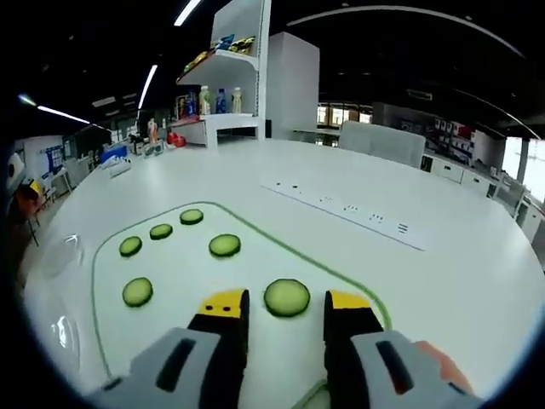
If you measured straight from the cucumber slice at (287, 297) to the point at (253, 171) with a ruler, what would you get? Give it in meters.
0.343 meters
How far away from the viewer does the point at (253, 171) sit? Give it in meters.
0.420 meters
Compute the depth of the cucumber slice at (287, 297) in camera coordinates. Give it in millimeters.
118 millimeters
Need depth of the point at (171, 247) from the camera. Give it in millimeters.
160 millimeters
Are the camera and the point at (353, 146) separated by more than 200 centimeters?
No
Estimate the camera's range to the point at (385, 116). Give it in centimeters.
444.3 centimeters
